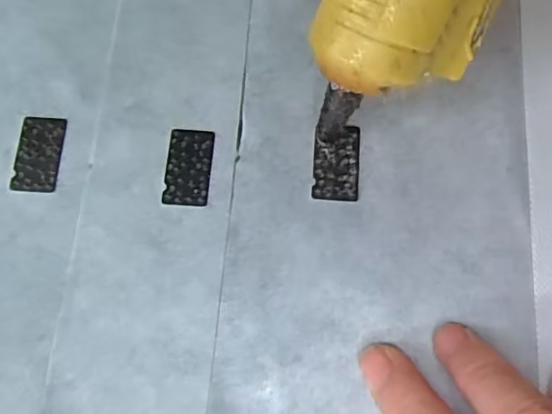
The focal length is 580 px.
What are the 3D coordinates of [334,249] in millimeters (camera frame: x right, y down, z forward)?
(20, 15, 197)

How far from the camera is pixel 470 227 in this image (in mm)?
197

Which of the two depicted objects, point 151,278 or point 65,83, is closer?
point 151,278

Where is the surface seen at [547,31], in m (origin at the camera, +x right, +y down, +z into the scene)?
(0.102, -0.066, 0.217)

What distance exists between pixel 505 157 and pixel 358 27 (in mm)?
74

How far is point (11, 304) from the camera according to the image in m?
0.194

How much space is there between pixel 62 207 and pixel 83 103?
0.041 metres

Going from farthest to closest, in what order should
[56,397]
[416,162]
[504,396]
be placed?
[416,162], [56,397], [504,396]

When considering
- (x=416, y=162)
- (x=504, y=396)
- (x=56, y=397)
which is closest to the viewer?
(x=504, y=396)

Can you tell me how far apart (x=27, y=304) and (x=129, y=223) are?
1.68 inches

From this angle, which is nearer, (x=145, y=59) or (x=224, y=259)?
(x=224, y=259)

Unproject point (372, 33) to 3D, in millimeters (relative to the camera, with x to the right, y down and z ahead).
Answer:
(28, -51, 169)

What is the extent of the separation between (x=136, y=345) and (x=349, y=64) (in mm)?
112

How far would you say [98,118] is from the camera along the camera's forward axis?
21.5 centimetres

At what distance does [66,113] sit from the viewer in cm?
21.7

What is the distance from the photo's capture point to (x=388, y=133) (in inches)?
8.22

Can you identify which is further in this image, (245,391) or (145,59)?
(145,59)

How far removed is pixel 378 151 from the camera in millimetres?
207

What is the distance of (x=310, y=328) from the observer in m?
0.189

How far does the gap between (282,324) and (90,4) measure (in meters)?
0.147

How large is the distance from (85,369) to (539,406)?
5.27 inches

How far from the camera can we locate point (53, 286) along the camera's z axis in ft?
0.643

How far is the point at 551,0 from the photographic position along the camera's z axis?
0.219m
